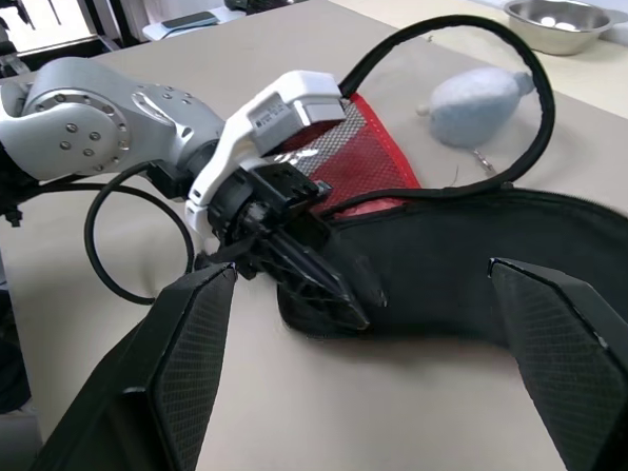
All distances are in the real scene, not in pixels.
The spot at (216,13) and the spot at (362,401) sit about 1172 mm from each other.
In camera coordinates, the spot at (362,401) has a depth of 246 mm.
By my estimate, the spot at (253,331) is 285 mm from the camera.
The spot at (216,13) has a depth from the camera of 1133 mm.
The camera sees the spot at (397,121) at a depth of 451 mm.
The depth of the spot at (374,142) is 352 mm.
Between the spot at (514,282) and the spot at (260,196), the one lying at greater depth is the spot at (260,196).
